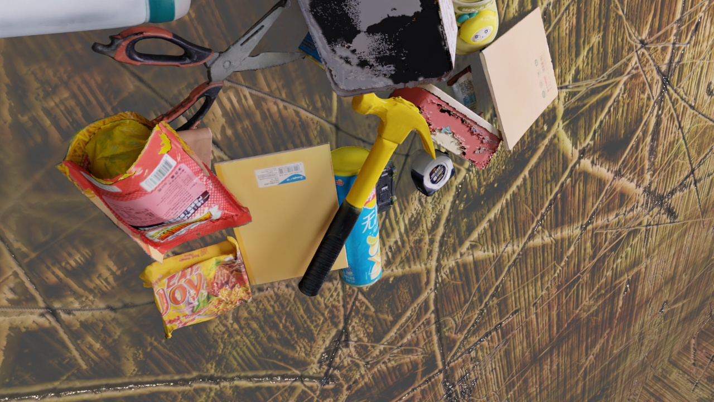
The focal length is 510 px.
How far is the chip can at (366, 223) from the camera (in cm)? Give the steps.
Opposite edges: (351, 146), (363, 286)
True span across the view ≈ 20.5 cm
Span in the image = √((363 − 351)² + (286 − 146)²) = 141 px
Distance from the camera = focal length × true span ÷ span in the image = 510 × 20.5 ÷ 141 = 74.1 cm
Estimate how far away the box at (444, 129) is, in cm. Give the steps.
Opposite edges: (394, 90), (492, 157)
True span across the view ≈ 16.9 cm
Span in the image = √((492 − 394)² + (157 − 90)²) = 119 px
Distance from the camera = focal length × true span ÷ span in the image = 510 × 16.9 ÷ 119 = 72.4 cm
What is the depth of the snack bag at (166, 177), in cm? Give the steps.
Opposite edges: (98, 120), (216, 232)
True span across the view ≈ 17.4 cm
Span in the image = √((216 − 98)² + (232 − 120)²) = 163 px
Distance from the camera = focal length × true span ÷ span in the image = 510 × 17.4 ÷ 163 = 54.4 cm
